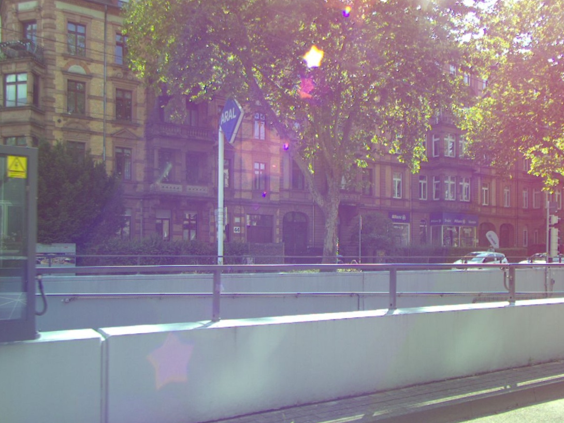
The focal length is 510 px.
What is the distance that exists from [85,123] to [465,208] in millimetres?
34098

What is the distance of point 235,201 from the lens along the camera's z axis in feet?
118

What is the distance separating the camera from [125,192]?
31.3m

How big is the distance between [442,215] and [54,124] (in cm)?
3270

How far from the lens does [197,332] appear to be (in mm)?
12151

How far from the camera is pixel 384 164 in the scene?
4480 cm

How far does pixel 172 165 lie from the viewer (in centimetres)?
3319

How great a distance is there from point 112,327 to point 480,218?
159 ft

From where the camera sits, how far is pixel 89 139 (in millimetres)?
30276

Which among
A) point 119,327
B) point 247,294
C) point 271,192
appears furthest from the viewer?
point 271,192

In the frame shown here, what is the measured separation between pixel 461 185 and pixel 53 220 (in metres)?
37.4

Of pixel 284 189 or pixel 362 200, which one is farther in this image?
pixel 362 200

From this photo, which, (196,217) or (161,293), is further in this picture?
(196,217)

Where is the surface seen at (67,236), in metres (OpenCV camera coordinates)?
(-10.16, 1.11, 23.31)

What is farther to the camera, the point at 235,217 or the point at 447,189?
the point at 447,189

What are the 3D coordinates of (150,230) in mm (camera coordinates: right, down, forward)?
(-8423, 1154, 32024)

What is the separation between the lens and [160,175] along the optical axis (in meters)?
38.9

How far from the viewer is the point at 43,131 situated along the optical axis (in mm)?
28769

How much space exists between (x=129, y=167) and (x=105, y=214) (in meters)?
7.12

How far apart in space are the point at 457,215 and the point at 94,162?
3363cm

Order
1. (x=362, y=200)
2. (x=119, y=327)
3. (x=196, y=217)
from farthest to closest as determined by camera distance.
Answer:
1. (x=362, y=200)
2. (x=196, y=217)
3. (x=119, y=327)

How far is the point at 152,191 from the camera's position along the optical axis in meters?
31.0

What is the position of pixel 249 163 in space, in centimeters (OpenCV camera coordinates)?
(-237, -325, 3678)
